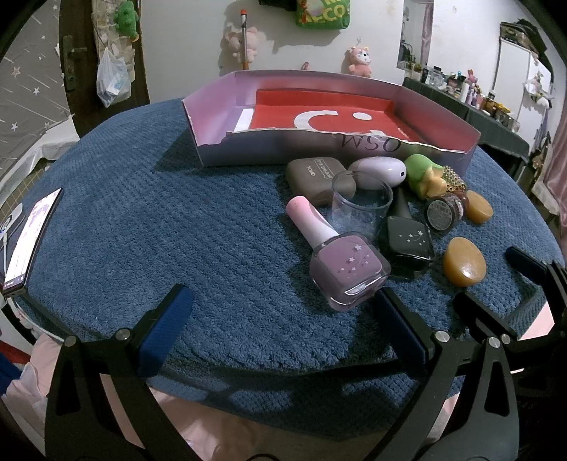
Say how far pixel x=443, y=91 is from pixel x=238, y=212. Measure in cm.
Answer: 176.2 cm.
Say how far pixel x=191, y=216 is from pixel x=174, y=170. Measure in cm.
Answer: 7.7 cm.
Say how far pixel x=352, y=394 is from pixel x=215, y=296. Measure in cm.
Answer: 8.8 cm.
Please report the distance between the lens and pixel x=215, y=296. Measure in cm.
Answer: 11.1 cm.
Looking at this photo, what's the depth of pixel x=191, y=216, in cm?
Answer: 15.3 cm.
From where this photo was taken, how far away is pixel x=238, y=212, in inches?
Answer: 6.2 in.
